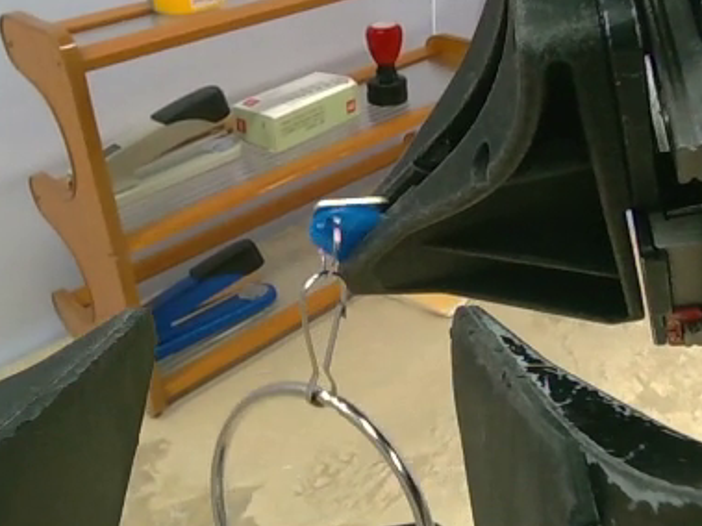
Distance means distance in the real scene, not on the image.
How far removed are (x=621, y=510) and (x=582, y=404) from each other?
31 mm

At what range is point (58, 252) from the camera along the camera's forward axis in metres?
0.68

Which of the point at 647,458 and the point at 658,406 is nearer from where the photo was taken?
the point at 647,458

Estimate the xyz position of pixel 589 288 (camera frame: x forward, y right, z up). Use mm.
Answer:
(181, 59, -6)

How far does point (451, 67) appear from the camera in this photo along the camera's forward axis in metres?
0.80

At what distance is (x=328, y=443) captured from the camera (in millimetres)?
546

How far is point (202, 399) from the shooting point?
59.2 centimetres

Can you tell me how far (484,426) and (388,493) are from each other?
40.9 cm

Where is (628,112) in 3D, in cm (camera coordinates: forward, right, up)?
(11.1, 4.3, 2.4)

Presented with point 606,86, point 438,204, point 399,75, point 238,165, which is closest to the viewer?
point 606,86

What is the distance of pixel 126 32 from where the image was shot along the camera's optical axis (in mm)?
496

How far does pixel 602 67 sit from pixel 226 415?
510 mm

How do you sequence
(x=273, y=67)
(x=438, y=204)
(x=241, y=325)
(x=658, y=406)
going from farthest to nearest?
(x=273, y=67) > (x=241, y=325) > (x=658, y=406) > (x=438, y=204)

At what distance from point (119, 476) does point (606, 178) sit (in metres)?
0.10

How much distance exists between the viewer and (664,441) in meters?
0.08

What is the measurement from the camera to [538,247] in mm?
170

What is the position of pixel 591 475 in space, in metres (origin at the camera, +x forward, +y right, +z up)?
(0.072, 0.023, -0.021)

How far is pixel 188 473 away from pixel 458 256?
1.321 ft

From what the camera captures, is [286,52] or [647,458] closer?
[647,458]

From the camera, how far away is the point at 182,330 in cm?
63.2

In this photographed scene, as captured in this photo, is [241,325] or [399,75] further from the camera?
[399,75]

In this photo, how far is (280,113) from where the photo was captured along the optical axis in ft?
1.99

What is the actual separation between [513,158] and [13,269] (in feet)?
2.04
